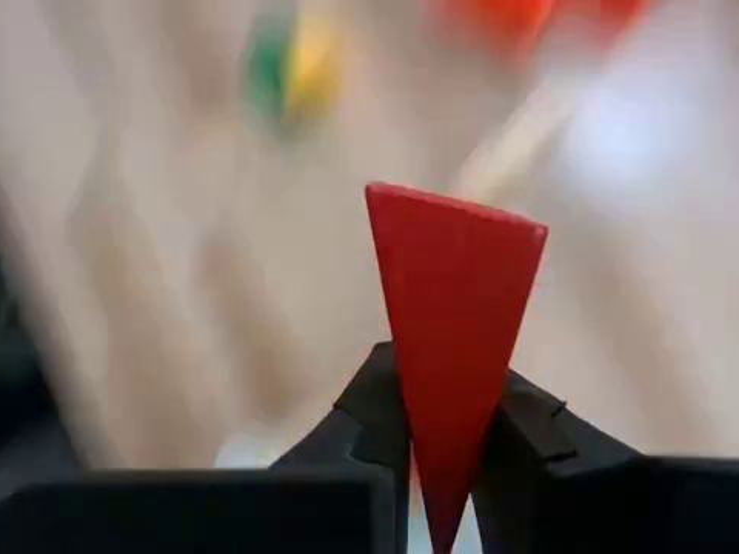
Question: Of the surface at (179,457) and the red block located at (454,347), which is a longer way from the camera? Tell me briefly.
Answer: I'd go with the surface at (179,457).

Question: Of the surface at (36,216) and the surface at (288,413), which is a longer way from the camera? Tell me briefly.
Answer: I'd go with the surface at (36,216).

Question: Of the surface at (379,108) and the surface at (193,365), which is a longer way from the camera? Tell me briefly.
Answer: I'd go with the surface at (193,365).

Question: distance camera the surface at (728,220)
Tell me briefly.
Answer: Maybe 25.3 centimeters.

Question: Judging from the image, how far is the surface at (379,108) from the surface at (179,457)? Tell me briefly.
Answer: About 28.4 centimeters, straight-line.

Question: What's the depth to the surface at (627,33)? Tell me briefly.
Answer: Looks like 26.1 centimeters.

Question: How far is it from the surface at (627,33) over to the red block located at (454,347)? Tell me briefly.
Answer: Estimated: 26.1 centimeters.

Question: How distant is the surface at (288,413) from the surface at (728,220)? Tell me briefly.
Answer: ~28.4 centimeters

